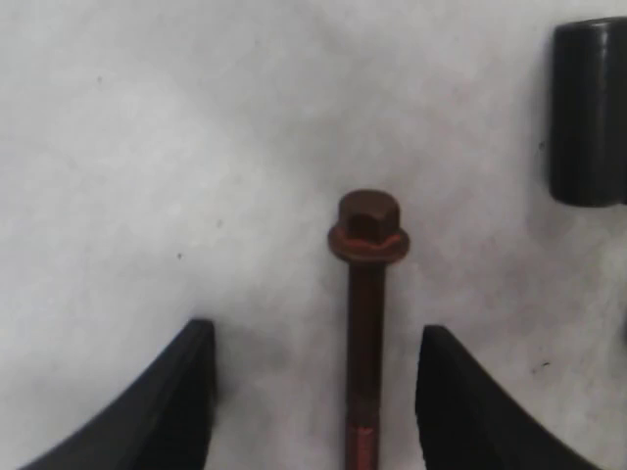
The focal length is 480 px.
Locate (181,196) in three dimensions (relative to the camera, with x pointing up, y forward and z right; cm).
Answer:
(0.4, 10.7, -2.9)

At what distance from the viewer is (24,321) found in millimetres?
110

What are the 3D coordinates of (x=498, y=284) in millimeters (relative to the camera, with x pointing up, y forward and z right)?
(-18, 122, 46)

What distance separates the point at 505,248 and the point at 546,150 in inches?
0.99

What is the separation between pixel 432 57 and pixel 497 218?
42 mm

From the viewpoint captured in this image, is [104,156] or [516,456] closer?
[516,456]

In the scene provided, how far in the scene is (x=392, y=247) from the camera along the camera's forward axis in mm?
100

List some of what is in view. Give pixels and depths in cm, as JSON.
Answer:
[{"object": "bolt", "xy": [367, 295], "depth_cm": 10.6}]

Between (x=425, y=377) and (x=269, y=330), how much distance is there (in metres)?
0.04

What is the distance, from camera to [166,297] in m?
0.11

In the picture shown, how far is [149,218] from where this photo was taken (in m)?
0.11

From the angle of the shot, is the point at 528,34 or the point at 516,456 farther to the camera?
the point at 528,34

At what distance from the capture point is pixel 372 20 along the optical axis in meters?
0.10

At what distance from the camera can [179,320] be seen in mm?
114

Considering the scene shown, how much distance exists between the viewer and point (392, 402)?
0.13 metres

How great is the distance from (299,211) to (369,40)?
0.132 ft

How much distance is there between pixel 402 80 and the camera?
10.6cm
